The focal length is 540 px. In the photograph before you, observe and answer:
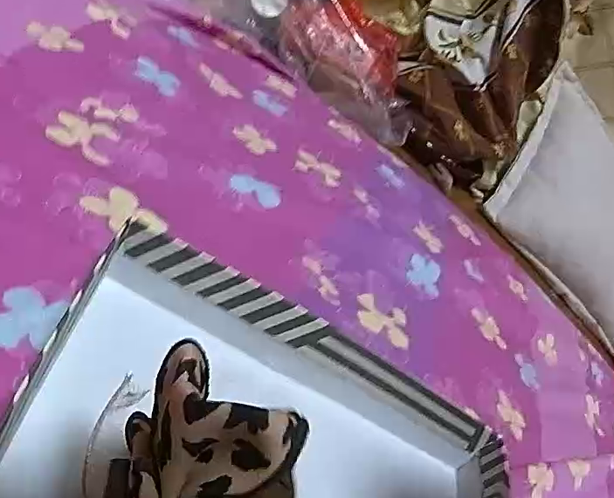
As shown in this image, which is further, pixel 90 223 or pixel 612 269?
pixel 612 269

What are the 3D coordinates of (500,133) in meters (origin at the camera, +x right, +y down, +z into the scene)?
(0.311, -0.188, 0.798)

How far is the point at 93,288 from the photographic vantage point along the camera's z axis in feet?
0.706

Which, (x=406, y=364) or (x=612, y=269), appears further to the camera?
(x=612, y=269)

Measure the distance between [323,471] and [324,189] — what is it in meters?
0.257

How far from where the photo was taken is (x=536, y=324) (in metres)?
0.549

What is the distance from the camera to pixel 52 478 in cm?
15.1

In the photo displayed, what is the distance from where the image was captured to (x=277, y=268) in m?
0.319

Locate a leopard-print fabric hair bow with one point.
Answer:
(207,434)

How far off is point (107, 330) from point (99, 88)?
21.1 centimetres

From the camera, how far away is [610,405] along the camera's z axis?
1.829ft

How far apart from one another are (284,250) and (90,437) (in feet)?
0.619

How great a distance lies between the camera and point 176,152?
344 mm

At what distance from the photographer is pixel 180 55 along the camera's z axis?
17.90 inches

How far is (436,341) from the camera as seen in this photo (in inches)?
14.83

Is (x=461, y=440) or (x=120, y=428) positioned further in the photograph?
(x=461, y=440)

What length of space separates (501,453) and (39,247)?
255 mm

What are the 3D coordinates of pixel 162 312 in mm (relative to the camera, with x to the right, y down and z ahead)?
(-64, 28, 233)
